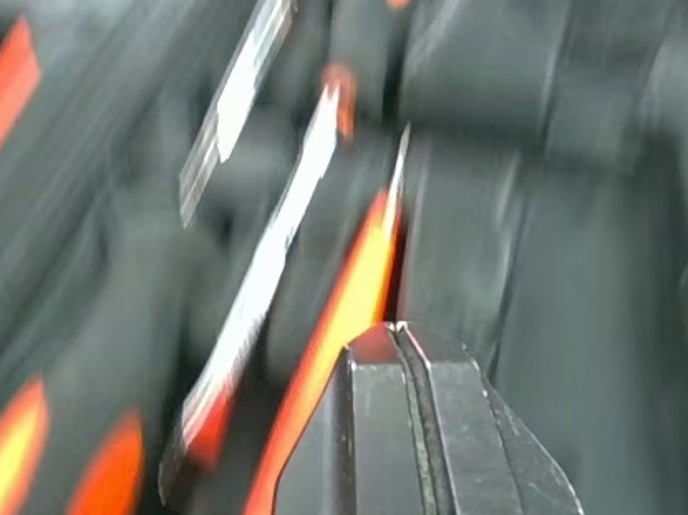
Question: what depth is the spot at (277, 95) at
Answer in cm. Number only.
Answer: 16.7

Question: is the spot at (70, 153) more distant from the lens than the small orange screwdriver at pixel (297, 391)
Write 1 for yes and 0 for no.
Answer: 1

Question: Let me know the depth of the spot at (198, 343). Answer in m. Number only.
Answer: 0.121

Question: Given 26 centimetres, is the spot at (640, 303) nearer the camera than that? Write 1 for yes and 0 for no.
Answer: 1

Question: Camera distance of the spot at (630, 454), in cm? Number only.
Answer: 11.3

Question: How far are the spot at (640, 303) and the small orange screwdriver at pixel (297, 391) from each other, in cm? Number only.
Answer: 7.2

